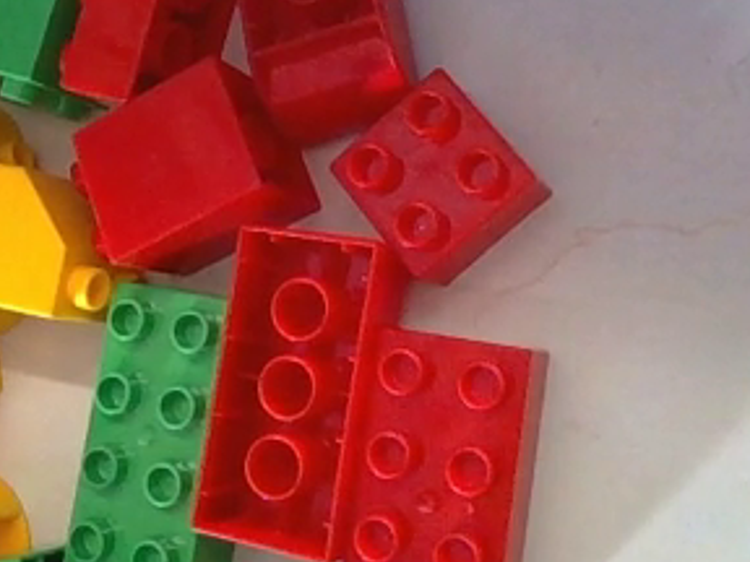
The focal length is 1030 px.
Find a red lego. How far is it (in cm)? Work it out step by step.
Location: (311, 292)
Edges: (268, 547), (327, 235)
Size in the image = √((327 - 268)² + (547 - 235)²) = 318 px
Actual size ≈ 6.3 cm
Depth = focal length · actual size / size in the image = 1030 · 6.3 / 318 = 20.4 cm
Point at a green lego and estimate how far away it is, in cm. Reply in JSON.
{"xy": [134, 534], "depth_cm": 21.6}
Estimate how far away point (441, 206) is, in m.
0.206
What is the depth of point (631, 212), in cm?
21.0
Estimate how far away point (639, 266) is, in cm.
20.8
